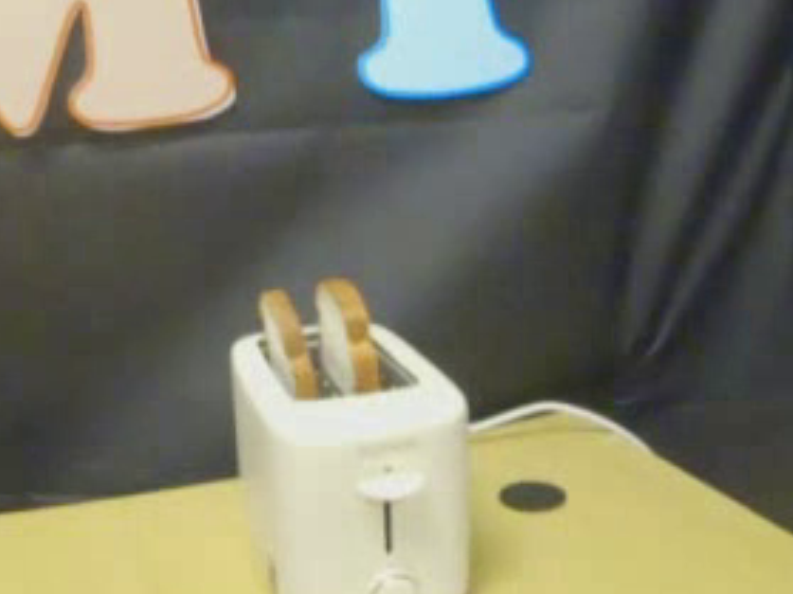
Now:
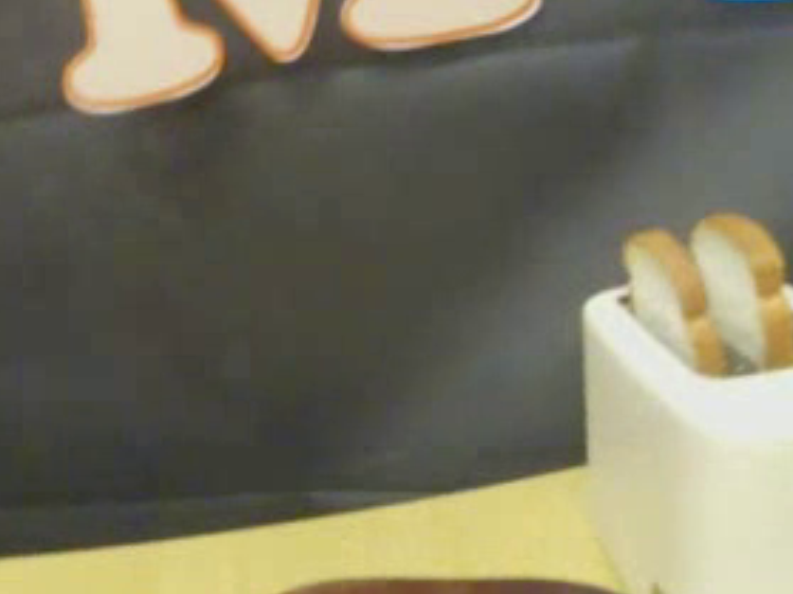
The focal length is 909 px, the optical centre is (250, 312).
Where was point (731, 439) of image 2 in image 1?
[303, 443]
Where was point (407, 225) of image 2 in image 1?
[106, 275]
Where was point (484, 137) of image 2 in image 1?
[174, 205]
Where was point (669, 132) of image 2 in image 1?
[336, 206]
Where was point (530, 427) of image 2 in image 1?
[210, 445]
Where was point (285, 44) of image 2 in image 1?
[21, 122]
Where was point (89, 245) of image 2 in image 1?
out of view
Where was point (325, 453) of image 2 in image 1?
[35, 461]
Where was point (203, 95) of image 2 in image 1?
out of view
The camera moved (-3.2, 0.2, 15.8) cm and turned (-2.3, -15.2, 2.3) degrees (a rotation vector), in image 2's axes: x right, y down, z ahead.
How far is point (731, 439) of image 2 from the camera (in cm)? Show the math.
Same point in image 1: (303, 443)
Lens distortion: too large to triangulate
Depth by eye ≈ 33.5 cm
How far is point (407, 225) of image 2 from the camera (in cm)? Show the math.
Same point in image 1: (106, 275)
Lens distortion: too large to triangulate
Depth by eye ≈ 67.7 cm
